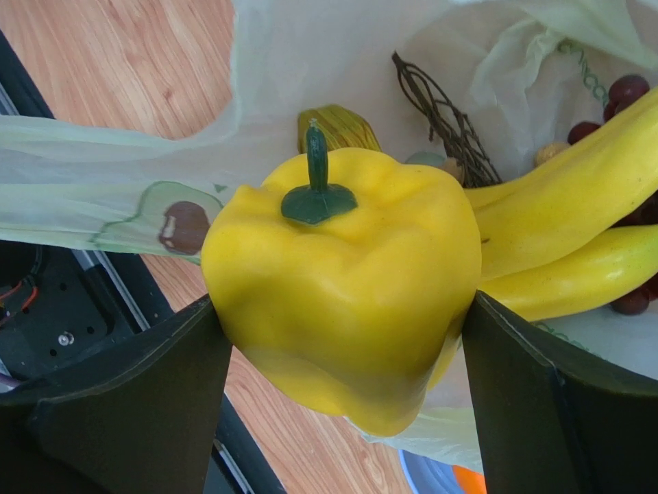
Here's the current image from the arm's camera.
Roughly how much farther back than the spot at pixel (554, 178) is the spot at pixel (116, 87), in inches? A rough figure will do. Tell me briefly. -> Depth difference is 6in.
depth of the spot at pixel (456, 348)
Give it in inches. A rough figure will do. Tell me briefly. -> Approximately 5in.
i need the depth for the spot at pixel (367, 30)
Give it in inches. A rough figure will do. Tell me briefly. -> The spot at pixel (367, 30) sits about 12in away.
Ranking the spot at pixel (223, 238) and the spot at pixel (540, 210) by distance from the camera, which comes out farther? Tell me briefly. -> The more distant is the spot at pixel (540, 210).
Report the depth value at the spot at pixel (0, 314). Give it in inches. A rough figure will do. Tell me briefly. -> Roughly 14in from the viewpoint.
